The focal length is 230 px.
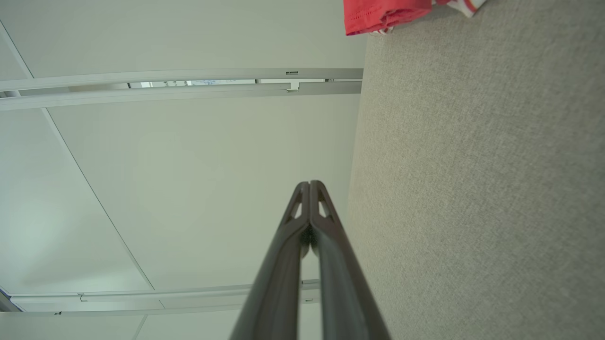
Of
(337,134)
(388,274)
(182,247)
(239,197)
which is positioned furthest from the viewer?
(182,247)

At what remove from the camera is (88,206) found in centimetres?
91.2

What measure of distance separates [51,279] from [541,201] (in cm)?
178.6

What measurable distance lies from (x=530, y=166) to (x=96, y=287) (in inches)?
68.98

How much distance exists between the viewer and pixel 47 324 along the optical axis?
121.6 cm

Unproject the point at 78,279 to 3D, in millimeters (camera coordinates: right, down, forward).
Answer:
(-1152, 575, 1150)

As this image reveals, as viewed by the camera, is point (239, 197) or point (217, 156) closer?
point (217, 156)

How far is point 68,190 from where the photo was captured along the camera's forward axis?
868mm

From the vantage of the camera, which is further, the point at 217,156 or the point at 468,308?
the point at 217,156

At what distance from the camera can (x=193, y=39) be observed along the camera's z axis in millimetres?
633

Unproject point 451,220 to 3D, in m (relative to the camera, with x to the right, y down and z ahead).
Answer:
(0.121, 0.042, 0.189)

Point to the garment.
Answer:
(383, 14)

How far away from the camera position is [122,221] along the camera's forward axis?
3.171 feet

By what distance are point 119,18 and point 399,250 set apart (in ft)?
2.739

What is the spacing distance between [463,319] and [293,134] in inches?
26.63

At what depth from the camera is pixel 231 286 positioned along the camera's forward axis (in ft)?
4.045

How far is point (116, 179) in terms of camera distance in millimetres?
856

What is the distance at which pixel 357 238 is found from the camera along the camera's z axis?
458 mm
